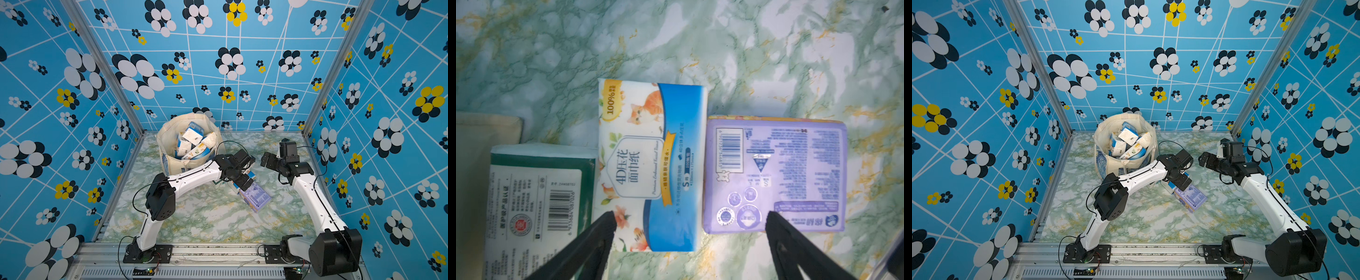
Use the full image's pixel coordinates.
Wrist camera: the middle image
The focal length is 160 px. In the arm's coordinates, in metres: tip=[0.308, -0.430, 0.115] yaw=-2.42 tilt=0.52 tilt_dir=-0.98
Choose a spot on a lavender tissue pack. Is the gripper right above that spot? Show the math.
Lavender tissue pack: pixel (775, 174)
Where the gripper would land: (684, 196)
Offset right in the picture ≈ 0.083 m
Offset up in the picture ≈ 0.017 m
Picture right, in the arm's axes = (cos(yaw), sin(yaw)) = (cos(-2.42), sin(-2.42)) = (-0.751, -0.661)
Picture up, in the arm's axes = (-sin(yaw), cos(yaw)) = (0.661, -0.751)
Move = offset right * picture right + offset up * picture up = 0.083 * (-0.751, -0.661) + 0.017 * (0.661, -0.751) = (-0.051, -0.068) m
Target = tip + move = (0.308, -0.430) + (-0.051, -0.068) = (0.257, -0.498) m
Length of the move = sqrt((-0.051)^2 + (-0.068)^2) = 0.085 m
Lined up (within 0.02 m)? 0.085 >= 0.02, so no
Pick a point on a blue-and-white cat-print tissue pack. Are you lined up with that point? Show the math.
Blue-and-white cat-print tissue pack: pixel (652, 165)
Where the gripper would land: (684, 196)
Offset right in the picture ≈ -0.026 m
Offset up in the picture ≈ 0.026 m
Picture right, in the arm's axes = (cos(yaw), sin(yaw)) = (cos(-2.42), sin(-2.42)) = (-0.751, -0.661)
Picture up, in the arm's axes = (-sin(yaw), cos(yaw)) = (0.661, -0.751)
Move = offset right * picture right + offset up * picture up = -0.026 * (-0.751, -0.661) + 0.026 * (0.661, -0.751) = (0.037, -0.002) m
Target = tip + move = (0.308, -0.430) + (0.037, -0.002) = (0.345, -0.432) m
Length of the move = sqrt(0.037^2 + (-0.002)^2) = 0.037 m
Lined up (within 0.02 m)? 0.037 >= 0.02, so no
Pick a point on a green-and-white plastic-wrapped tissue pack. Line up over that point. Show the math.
Green-and-white plastic-wrapped tissue pack: pixel (538, 198)
Where the gripper would land: (684, 196)
Offset right in the picture ≈ -0.122 m
Offset up in the picture ≈ -0.001 m
Picture right, in the arm's axes = (cos(yaw), sin(yaw)) = (cos(-2.42), sin(-2.42)) = (-0.751, -0.661)
Picture up, in the arm's axes = (-sin(yaw), cos(yaw)) = (0.661, -0.751)
Move = offset right * picture right + offset up * picture up = -0.122 * (-0.751, -0.661) + (-0.001) * (0.661, -0.751) = (0.091, 0.081) m
Target = tip + move = (0.308, -0.430) + (0.091, 0.081) = (0.399, -0.349) m
Length of the move = sqrt(0.091^2 + 0.081^2) = 0.122 m
Lined up to begin with (within 0.02 m)? 0.122 >= 0.02, so no
